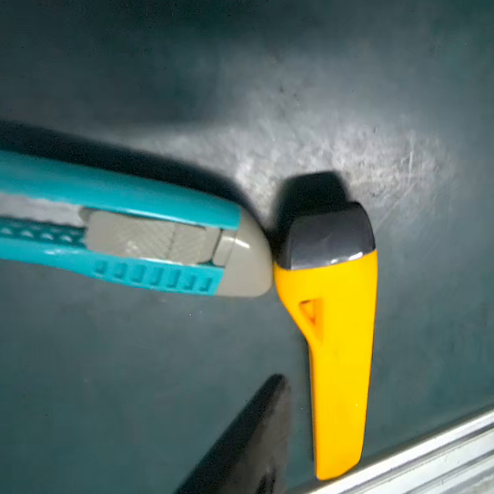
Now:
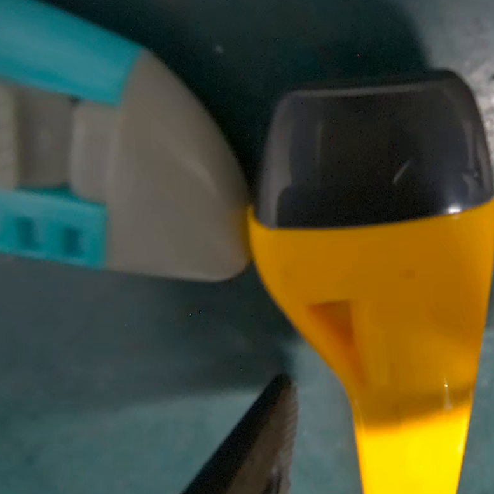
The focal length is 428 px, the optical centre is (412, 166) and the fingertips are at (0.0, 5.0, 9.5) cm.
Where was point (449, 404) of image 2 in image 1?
[361, 357]
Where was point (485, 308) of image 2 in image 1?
[375, 303]
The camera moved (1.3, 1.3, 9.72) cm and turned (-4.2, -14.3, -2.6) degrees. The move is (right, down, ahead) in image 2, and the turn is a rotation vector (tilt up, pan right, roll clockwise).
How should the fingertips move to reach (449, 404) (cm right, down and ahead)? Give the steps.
In image 1: (361, 357)
Lens distortion: small, but non-square pixels can throw off triangulation
Estimated depth ≈ 8.5 cm
Right of the camera ≈ 0.7 cm
Down from the camera ≈ 4.4 cm
From the fingertips = (right, down, depth) − fingertips = (0.7, 4.4, 8.5) − (0.0, 5.0, 9.5) = (0.7, -0.6, -1.0) cm
Would closing now pinch that exact spot? maybe
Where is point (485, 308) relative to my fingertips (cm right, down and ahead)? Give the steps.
In image 1: (375, 303)
Lens distortion: small, but non-square pixels can throw off triangulation
Estimated depth ≈ 7.7 cm
Right of the camera = (x − centre x) × depth ÷ focal length = (485 − 412) × 7.7 ÷ 428 = 1.3 cm
Down from the camera = (y − centre y) × depth ÷ focal length = (308 − 166) × 7.7 ÷ 428 = 2.6 cm
From the fingertips = (right, down, depth) − fingertips = (1.3, 2.6, 7.7) − (0.0, 5.0, 9.5) = (1.3, -2.4, -1.8) cm
Would closing now pinch that exact spot? no
